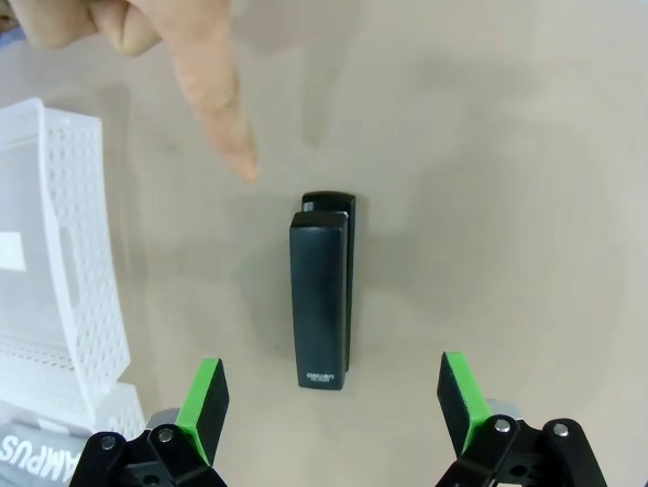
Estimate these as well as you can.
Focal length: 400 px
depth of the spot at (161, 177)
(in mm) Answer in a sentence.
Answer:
The camera is separated from the spot at (161, 177) by 255 mm.
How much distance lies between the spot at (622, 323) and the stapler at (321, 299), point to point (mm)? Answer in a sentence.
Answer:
Taking depth into account, the spot at (622, 323) and the stapler at (321, 299) are 231 mm apart.
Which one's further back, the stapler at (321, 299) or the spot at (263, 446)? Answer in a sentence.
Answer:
Between the stapler at (321, 299) and the spot at (263, 446), the one lying at greater depth is the spot at (263, 446).
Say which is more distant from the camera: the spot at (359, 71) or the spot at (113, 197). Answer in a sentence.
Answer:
Between the spot at (359, 71) and the spot at (113, 197), the more distant from the lens is the spot at (113, 197).
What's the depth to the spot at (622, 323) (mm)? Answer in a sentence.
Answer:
From the lens, the spot at (622, 323) is about 240 mm away.
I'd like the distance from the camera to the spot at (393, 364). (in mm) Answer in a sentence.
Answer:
The spot at (393, 364) lies at roughly 266 mm from the camera.
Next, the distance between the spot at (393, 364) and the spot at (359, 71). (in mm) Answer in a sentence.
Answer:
The actual distance between the spot at (393, 364) and the spot at (359, 71) is close to 193 mm.
